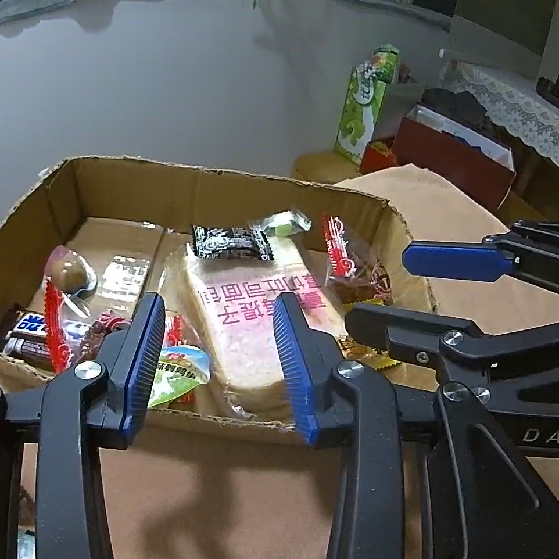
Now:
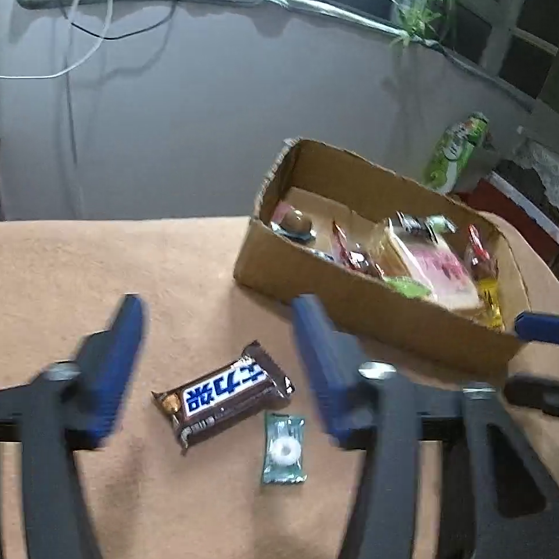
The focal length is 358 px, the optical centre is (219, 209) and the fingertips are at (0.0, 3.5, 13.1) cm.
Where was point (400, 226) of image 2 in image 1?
[197, 254]
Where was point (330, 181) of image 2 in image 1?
[120, 200]
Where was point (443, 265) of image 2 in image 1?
[279, 295]
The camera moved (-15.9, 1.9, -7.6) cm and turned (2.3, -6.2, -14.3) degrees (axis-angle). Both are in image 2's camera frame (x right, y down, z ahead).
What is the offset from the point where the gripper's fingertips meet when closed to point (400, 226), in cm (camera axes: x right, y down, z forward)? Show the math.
Match in image 1: (197, 254)
Lens distortion: too large to triangulate
Estimated depth ≈ 29.5 cm
Right of the camera ≈ 16.4 cm
Down from the camera ≈ 1.5 cm
Offset = (right, down, depth) - fingertips = (16.4, 1.5, 29.5) - (0.0, 3.5, 13.1) = (16.4, -2.0, 16.4) cm
Between the fingers? no
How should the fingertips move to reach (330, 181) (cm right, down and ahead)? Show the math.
Match in image 1: (120, 200)
Lens distortion: small
With the camera's turn undone = (120, 200) rotated by (-2.3, 6.2, 14.3) degrees = (164, 195)
Parallax in x = 164 - 330 = -166 px
Pixels from centre = 164 - 219 = -55 px
Depth = (focal length · move right - pixels from centre · move ahead) / parallax = (358 · (-15.9) - (-55) · (-7.6)) / (-166) = (-5692.2 - 418) / (-166) = -6110.2 / (-166) = 36.8 cm
Right of the camera ≈ 11.8 cm
Down from the camera ≈ -3.0 cm
Offset = (right, down, depth) - fingertips = (11.8, -3.0, 36.8) - (0.0, 3.5, 13.1) = (11.8, -6.5, 23.7) cm
Between the fingers? no
